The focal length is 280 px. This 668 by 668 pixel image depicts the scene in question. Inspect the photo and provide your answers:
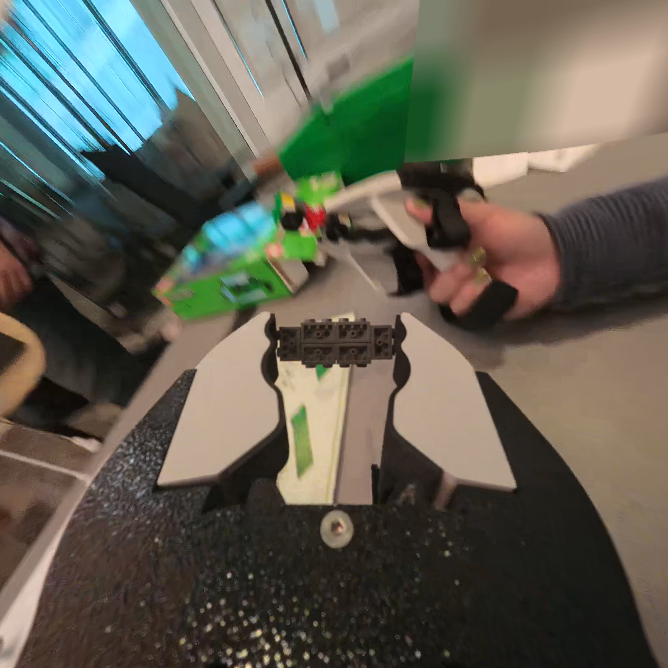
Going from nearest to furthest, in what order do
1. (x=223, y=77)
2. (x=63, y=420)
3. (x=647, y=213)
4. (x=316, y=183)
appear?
1. (x=647, y=213)
2. (x=316, y=183)
3. (x=63, y=420)
4. (x=223, y=77)

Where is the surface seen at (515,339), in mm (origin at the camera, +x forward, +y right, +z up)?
(232, 150, -4)

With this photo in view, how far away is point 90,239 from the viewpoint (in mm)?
2971

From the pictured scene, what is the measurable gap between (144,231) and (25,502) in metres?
2.641

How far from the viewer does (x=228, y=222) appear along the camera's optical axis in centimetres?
56.2

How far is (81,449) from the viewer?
5.801 ft

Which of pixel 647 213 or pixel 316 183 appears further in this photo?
pixel 316 183

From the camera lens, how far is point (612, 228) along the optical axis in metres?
0.179

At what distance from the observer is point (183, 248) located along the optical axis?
3255mm

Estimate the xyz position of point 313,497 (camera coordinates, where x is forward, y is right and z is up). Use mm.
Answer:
(223, -16, -130)

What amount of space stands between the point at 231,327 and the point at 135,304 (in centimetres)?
295.3

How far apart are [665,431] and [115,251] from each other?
390.2 centimetres

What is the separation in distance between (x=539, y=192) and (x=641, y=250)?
0.191 m

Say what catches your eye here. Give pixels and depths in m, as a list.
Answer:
- table [542,415]: 0.191 m
- green box [231,275]: 0.413 m
- grey block [335,342]: 0.130 m
- instruction booklet [314,434]: 0.260 m

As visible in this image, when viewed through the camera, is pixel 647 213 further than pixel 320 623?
Yes

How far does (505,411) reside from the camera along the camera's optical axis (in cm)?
7.8

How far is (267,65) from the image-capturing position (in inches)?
129.19

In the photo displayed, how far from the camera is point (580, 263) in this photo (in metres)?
0.187
